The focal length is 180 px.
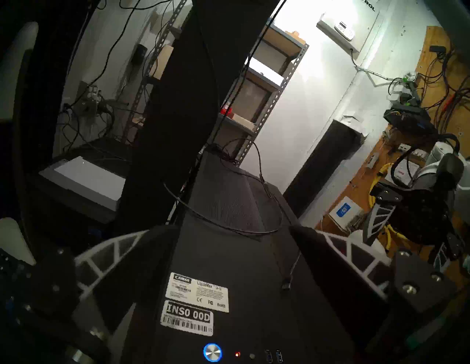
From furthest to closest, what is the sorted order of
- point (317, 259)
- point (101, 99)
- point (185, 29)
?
point (101, 99) → point (185, 29) → point (317, 259)

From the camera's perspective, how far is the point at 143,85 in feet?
3.884

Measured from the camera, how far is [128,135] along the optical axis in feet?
4.780

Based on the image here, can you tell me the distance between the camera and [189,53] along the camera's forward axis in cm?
32.9

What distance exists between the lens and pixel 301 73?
148.6 centimetres

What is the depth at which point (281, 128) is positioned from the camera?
166.7cm

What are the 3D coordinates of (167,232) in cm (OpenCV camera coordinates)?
(-3.9, 3.0, 10.1)

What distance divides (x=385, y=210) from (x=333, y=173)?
163.2 cm

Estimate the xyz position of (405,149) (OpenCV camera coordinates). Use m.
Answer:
(1.085, -0.202, 0.952)

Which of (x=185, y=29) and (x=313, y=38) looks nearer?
(x=185, y=29)

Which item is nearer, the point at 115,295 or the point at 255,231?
the point at 115,295

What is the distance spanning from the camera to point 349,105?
5.133 ft

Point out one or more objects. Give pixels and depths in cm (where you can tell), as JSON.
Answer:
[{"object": "cable", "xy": [261, 178]}, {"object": "stickers", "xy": [197, 292], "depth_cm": 18.1}]

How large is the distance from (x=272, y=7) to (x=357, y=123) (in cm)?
148.6

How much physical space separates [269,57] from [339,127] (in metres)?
0.852

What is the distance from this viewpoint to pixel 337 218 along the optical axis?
128.0 centimetres

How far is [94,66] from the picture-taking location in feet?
2.979

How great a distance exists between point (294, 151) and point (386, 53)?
1.400 meters
